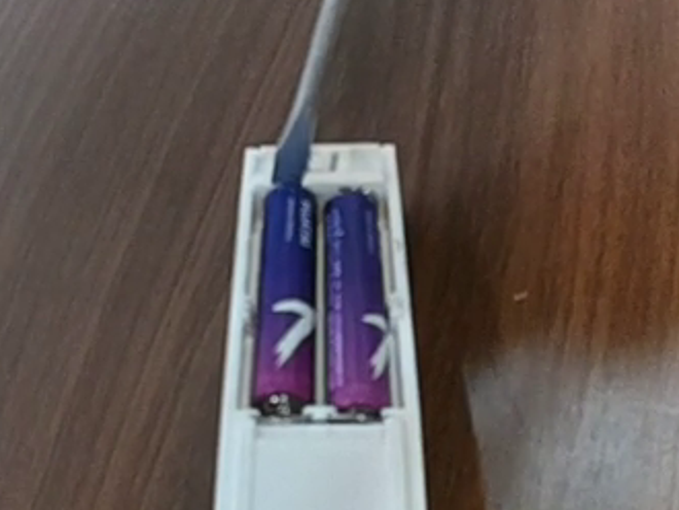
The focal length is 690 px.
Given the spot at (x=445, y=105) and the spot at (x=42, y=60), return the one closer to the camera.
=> spot at (x=445, y=105)
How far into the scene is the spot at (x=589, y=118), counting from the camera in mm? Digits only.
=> 138
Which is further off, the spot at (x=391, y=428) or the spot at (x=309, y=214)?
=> spot at (x=309, y=214)
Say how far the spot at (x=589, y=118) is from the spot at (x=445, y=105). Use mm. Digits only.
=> 34
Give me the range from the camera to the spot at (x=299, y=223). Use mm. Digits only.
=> 120
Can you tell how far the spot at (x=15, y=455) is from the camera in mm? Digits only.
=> 176
